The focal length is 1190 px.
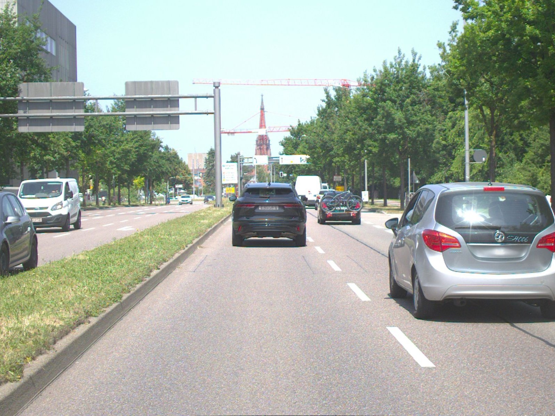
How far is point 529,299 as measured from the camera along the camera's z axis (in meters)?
12.5

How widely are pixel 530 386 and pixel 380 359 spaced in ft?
5.89

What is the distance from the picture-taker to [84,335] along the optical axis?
423 inches

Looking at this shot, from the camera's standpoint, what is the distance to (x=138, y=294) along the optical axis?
14794 millimetres

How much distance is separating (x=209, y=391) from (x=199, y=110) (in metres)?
64.5

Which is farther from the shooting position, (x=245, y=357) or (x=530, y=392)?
(x=245, y=357)

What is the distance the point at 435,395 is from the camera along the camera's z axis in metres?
8.73

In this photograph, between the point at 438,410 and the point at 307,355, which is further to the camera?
the point at 307,355

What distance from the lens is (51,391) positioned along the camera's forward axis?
8.70 meters

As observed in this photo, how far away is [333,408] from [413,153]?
67.9 metres

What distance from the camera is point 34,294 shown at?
1367 centimetres

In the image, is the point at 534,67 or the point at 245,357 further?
the point at 534,67

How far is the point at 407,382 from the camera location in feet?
30.4

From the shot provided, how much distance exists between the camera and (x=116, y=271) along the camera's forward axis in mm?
17622

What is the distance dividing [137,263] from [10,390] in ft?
37.6

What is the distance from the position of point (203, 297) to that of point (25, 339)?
6480 millimetres

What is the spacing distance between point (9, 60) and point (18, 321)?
64.2 meters

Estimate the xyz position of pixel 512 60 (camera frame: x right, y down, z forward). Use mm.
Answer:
(7338, -4576, 37083)

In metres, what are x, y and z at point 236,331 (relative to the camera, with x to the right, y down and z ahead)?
(-0.43, 1.29, 12.42)

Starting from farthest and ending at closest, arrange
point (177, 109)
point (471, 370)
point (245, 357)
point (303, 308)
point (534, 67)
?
point (177, 109), point (534, 67), point (303, 308), point (245, 357), point (471, 370)

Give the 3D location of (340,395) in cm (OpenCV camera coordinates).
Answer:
(46, 137, 875)

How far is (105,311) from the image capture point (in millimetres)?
12512

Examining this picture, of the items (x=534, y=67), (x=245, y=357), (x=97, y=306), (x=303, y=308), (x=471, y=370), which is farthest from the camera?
(x=534, y=67)
